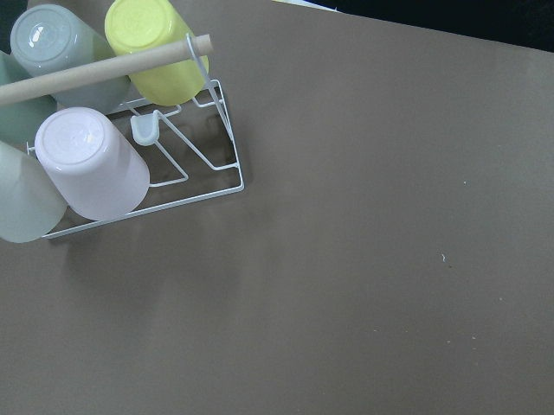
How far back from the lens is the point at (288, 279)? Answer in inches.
16.6
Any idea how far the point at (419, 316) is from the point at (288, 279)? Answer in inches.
5.4
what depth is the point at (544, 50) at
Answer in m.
0.463
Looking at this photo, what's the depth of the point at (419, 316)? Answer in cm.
41.1
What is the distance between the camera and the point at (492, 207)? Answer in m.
0.430
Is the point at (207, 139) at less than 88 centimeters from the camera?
Yes.
